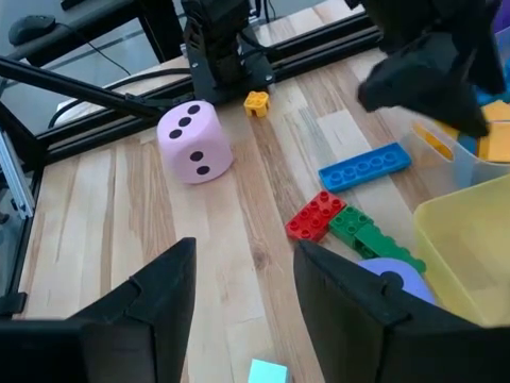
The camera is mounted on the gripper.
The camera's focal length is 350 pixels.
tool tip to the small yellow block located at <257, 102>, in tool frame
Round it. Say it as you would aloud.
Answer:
five centimetres right / zero centimetres up / forty-two centimetres forward
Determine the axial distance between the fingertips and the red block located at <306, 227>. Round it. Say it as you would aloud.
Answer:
twenty-four centimetres
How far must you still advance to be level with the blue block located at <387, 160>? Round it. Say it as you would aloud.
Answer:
twenty-eight centimetres
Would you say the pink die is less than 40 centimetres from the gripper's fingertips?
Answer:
yes
